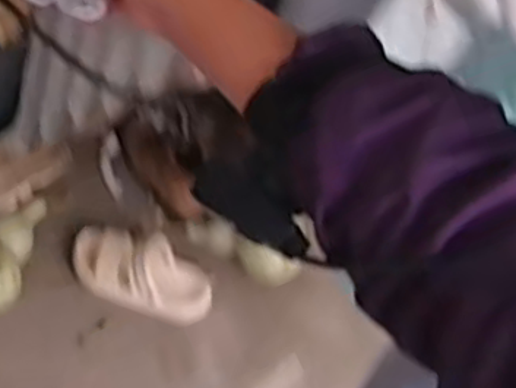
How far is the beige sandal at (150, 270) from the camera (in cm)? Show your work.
Edges: (72, 245), (212, 295)
Real size ≈ 26.8 cm
Size in pixels = √((212 - 72)² + (295 - 245)²) = 149 px
Focal length ≈ 840 px
Depth = focal length · real size / size in pixels = 840 · 26.8 / 149 = 151.1 cm
